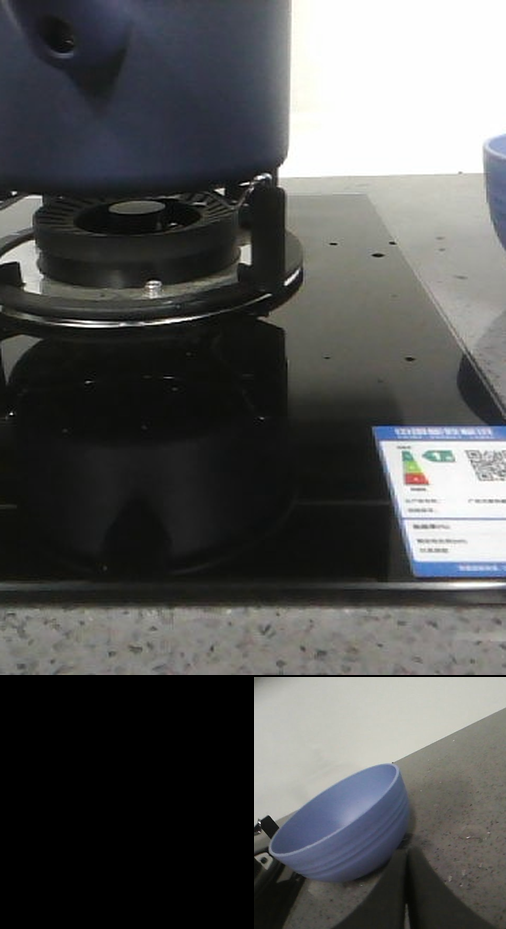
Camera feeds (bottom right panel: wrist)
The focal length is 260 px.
1. Is the bowl at column 344, row 831 positioned less than 7 cm from the arm's fingertips? Answer yes or no.
No.
